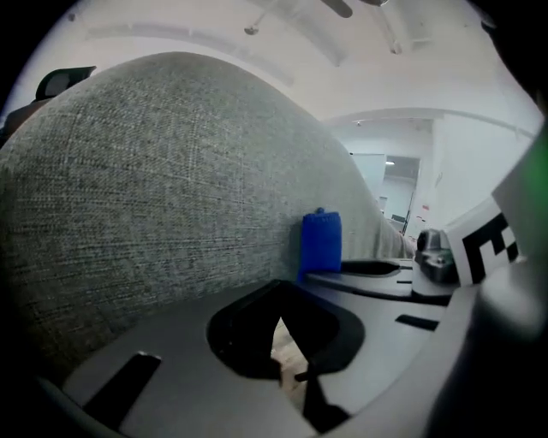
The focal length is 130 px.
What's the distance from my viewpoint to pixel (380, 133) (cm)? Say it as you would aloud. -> Two hundred forty-six centimetres
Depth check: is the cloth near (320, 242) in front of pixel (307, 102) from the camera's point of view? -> Yes
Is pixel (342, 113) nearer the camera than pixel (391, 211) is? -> Yes
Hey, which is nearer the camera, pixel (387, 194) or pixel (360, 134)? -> Pixel (360, 134)
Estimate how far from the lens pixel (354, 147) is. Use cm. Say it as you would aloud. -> Three hundred nineteen centimetres
